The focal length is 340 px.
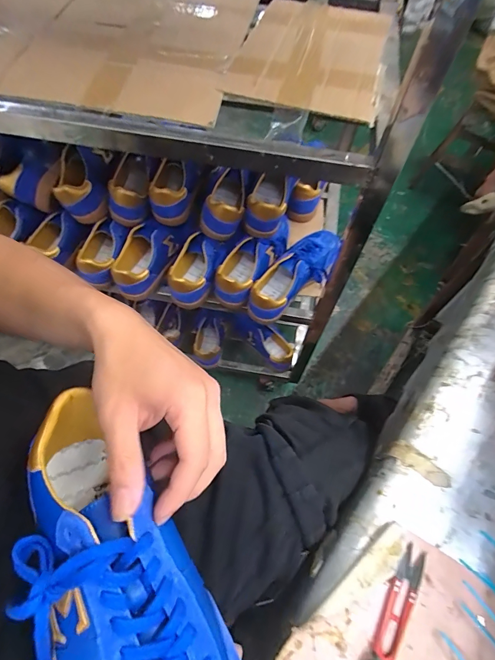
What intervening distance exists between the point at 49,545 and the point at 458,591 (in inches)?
14.22

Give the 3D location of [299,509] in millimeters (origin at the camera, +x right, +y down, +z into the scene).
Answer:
(56, 196, 376)

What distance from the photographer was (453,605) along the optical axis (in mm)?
323

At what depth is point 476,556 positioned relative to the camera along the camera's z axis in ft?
1.13

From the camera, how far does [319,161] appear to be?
1.325 feet

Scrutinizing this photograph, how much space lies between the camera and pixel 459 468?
0.39 metres

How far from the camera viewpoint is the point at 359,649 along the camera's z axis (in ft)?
1.01

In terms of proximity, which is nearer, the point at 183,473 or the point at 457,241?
the point at 183,473

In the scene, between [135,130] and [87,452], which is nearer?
[87,452]

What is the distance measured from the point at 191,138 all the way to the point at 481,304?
460mm

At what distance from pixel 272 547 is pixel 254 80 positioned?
57.6 cm

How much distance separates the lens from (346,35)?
0.54 meters

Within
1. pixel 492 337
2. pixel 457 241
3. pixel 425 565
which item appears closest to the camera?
pixel 425 565

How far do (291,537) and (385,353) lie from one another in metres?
0.98

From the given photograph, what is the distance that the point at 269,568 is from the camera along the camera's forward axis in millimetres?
355

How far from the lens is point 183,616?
0.20 m

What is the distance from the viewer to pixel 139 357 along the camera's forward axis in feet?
0.79

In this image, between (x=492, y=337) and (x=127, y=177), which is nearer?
(x=492, y=337)

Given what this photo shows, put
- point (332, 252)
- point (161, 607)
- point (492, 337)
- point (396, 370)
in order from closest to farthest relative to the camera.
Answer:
point (161, 607) → point (492, 337) → point (332, 252) → point (396, 370)

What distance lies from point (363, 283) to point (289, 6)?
0.94m

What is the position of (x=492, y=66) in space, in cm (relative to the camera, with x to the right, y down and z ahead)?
(80.8, -86.7, 112.6)

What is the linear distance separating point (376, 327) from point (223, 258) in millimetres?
796

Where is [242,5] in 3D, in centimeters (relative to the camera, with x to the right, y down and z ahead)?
(-0.9, -58.4, 61.8)
